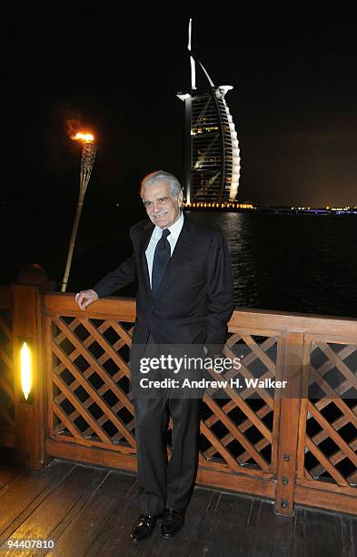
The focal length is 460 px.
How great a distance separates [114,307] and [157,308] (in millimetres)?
594

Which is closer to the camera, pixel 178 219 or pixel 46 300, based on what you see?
pixel 178 219

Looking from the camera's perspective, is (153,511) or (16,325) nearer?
(153,511)

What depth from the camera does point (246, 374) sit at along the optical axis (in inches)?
110

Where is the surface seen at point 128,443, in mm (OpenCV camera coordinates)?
(-335, 1106, 3061)

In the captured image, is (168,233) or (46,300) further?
(46,300)

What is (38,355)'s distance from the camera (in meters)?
3.01

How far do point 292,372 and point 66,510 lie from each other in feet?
5.02

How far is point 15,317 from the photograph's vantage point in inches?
117

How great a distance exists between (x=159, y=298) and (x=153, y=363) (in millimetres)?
348

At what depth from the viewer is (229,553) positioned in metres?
2.36

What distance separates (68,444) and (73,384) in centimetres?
67

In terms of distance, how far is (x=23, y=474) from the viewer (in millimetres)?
3012

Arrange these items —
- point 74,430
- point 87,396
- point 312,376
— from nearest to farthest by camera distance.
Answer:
point 312,376
point 74,430
point 87,396

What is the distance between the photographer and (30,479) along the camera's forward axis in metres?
2.96

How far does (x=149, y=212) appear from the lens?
2275mm

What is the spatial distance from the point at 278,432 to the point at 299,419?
0.50 ft

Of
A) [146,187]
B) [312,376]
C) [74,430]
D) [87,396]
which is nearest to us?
[146,187]

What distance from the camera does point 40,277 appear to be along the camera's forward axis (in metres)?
2.98

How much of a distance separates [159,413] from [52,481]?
105 cm

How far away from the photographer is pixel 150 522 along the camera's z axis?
2492 mm

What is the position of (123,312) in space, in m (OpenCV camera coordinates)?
(-0.34, 0.21, 2.82)

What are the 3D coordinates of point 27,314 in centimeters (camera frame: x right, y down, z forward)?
(-98, 23, 296)
